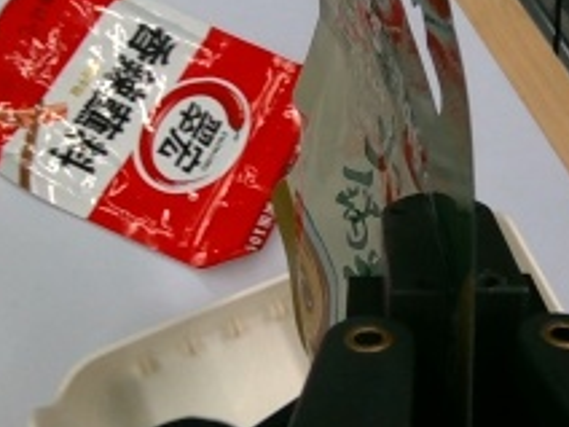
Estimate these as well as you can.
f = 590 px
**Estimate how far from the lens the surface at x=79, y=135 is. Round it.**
38 cm.

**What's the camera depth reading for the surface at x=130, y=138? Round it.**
38 cm.

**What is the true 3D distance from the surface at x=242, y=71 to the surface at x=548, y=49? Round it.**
27 cm.

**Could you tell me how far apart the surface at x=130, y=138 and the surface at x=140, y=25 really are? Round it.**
8 cm.

